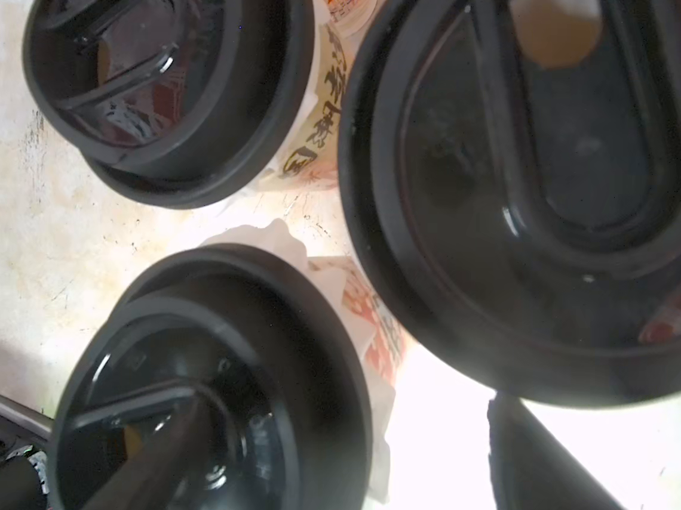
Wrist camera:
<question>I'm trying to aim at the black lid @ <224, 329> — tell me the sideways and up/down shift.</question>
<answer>28 mm to the left, 24 mm up</answer>
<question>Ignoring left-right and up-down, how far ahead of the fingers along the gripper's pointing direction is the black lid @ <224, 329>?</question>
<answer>about 6 mm</answer>
